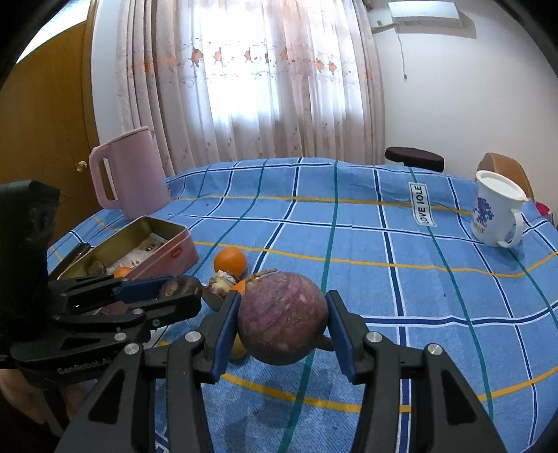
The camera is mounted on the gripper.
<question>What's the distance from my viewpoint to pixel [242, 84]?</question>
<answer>about 40.7 inches</answer>
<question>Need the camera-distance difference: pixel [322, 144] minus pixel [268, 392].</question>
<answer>about 57.3 inches</answer>
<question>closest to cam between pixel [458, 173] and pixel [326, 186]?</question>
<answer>pixel [326, 186]</answer>
